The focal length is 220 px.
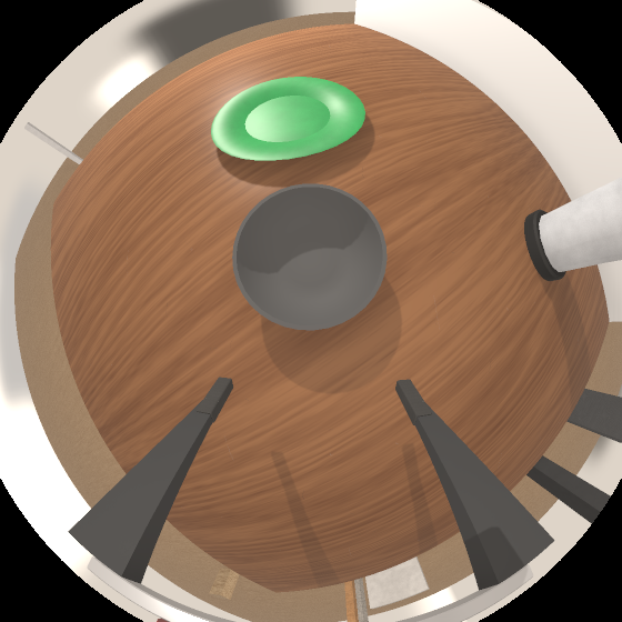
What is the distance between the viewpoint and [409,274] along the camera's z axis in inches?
6.49

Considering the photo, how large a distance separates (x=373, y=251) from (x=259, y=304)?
0.09 metres

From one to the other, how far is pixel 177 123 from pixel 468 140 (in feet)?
1.28

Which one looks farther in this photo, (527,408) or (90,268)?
(90,268)

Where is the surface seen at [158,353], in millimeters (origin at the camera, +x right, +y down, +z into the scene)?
(-145, 41, 171)

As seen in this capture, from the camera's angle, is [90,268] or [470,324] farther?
[90,268]

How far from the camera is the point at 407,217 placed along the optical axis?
0.547ft

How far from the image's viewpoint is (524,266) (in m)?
0.16

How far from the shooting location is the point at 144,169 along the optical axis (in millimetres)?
183

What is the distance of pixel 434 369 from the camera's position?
161 mm

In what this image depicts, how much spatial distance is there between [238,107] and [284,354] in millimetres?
281

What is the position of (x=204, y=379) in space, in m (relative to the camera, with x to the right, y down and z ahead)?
(-0.092, 0.059, 0.169)

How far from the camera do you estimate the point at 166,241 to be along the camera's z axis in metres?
0.18

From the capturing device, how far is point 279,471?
6.40 inches

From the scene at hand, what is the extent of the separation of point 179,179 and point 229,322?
17.1 cm

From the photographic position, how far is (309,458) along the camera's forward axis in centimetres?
16.2
